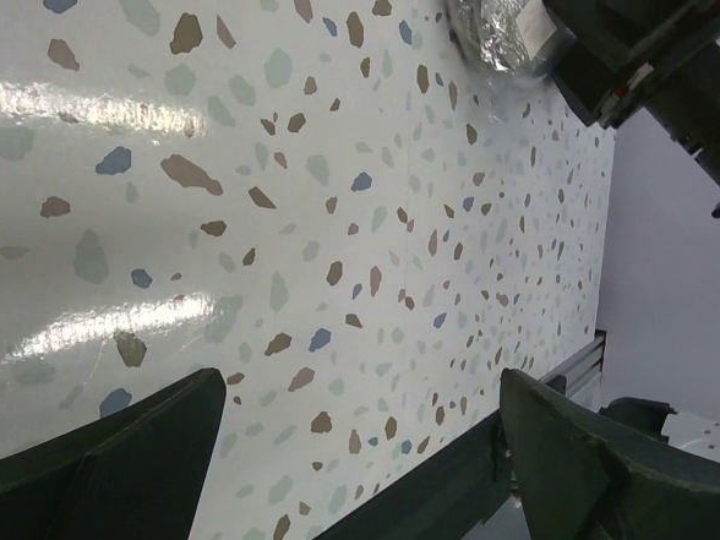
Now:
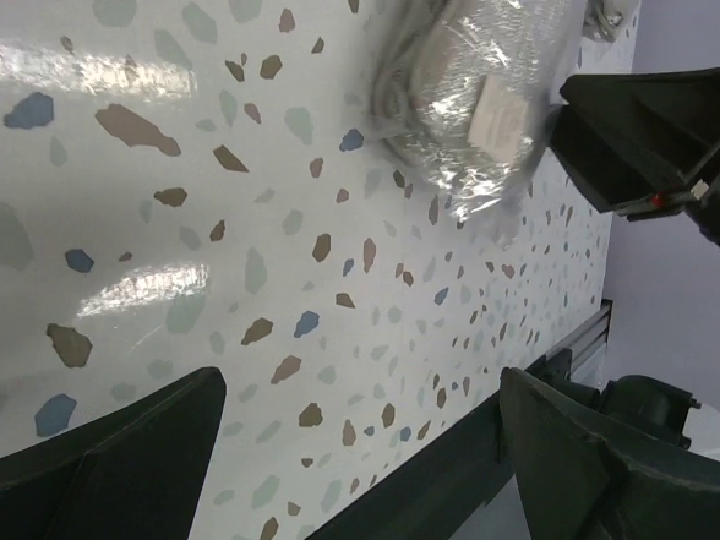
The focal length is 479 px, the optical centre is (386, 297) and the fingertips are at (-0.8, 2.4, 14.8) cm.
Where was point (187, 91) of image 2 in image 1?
[231, 143]
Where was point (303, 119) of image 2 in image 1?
[321, 165]
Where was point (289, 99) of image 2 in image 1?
[310, 149]
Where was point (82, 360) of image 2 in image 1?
[138, 361]
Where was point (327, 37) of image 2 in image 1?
[343, 97]
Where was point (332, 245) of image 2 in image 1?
[343, 271]
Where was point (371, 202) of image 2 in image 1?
[377, 235]
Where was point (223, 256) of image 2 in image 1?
[253, 278]
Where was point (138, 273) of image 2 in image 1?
[185, 290]
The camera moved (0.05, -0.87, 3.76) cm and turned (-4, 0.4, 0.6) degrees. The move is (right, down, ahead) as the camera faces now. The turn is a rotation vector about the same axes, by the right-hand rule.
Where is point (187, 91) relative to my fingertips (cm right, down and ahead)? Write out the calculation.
In image 1: (231, 143)
Lens distortion: small
Without the rotation = (231, 143) rotated by (4, -0.4, -0.6) degrees = (221, 106)
Parallax in x = 221 - 187 = 34 px
Pixels from centre = 221 - 386 = -165 px
Depth = (focal length · move right - pixels from centre · move ahead) / parallax = (479 · 0.05 - (-165) · 3.76) / 34 = (23.95 - (-620.4)) / 34 = 644.35 / 34 = 19.0 cm
Right of the camera ≈ -7.9 cm
Down from the camera ≈ -8.3 cm
Offset = (right, down, depth) - fingertips = (-7.9, -8.3, 19.0) - (-0.8, 2.4, 14.8) = (-7.1, -10.7, 4.2) cm
Between the fingers? no
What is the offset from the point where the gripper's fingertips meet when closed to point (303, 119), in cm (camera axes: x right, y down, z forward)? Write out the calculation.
In image 1: (321, 165)
Lens distortion: small
Without the rotation = (321, 165) rotated by (4, -0.4, -0.6) degrees = (315, 129)
Parallax in x = 315 - 303 = 12 px
Pixels from centre = 315 - 386 = -71 px
Depth = (focal length · move right - pixels from centre · move ahead) / parallax = (479 · 0.05 - (-71) · 3.76) / 12 = (23.95 - (-266.96)) / 12 = 290.91 / 12 = 24.2 cm
Right of the camera = (x - centre x) · depth / focal length = (303 - 386) · 24.2 / 479 = -4.2 cm
Down from the camera = (y - centre y) · depth / focal length = (119 - 297) · 24.2 / 479 = -9.0 cm
Offset = (right, down, depth) - fingertips = (-4.2, -9.0, 24.2) - (-0.8, 2.4, 14.8) = (-3.4, -11.4, 9.4) cm
Between the fingers? no
